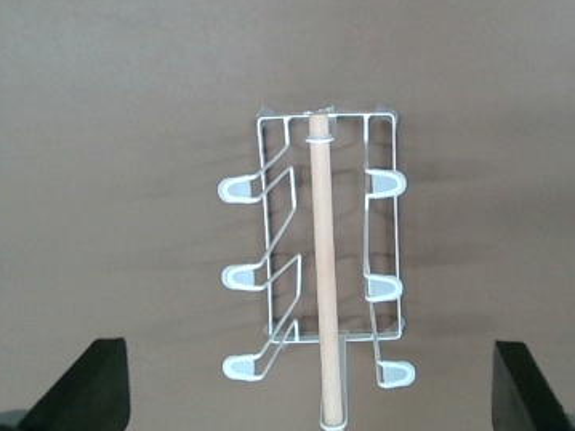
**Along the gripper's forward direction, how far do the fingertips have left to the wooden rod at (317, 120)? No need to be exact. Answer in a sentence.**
For the fingertips to be even with the wooden rod at (317, 120), the arm must advance 27 centimetres.

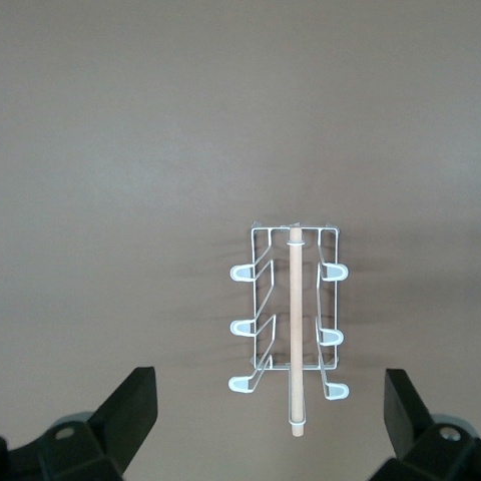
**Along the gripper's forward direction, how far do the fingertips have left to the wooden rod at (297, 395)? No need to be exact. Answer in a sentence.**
For the fingertips to be even with the wooden rod at (297, 395), the arm must advance 28 centimetres.

